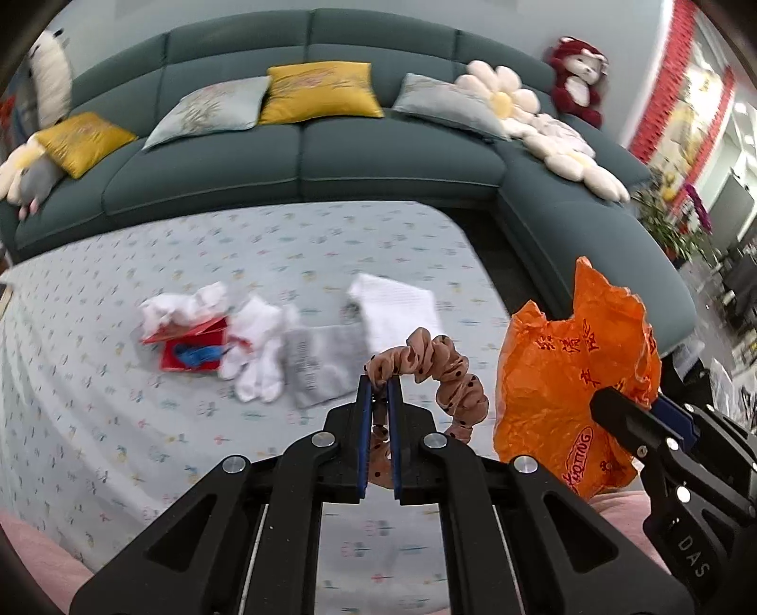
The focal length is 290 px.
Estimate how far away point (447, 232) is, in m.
0.47
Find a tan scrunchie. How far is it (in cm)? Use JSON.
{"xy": [426, 357], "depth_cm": 12.3}
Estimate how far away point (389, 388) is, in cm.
10.9
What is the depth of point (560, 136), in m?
1.08
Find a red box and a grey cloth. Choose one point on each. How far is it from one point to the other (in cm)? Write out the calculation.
Red box: pixel (208, 334), depth ≈ 26.8 cm
Grey cloth: pixel (324, 359), depth ≈ 28.3 cm
Offset across the image ≈ 12.7 cm
Depth offset = 28.3 - 26.8 = 1.5 cm
Distance = √(offset across the image² + depth offset²) = √(12.7² + 1.5²) = 12.8 cm
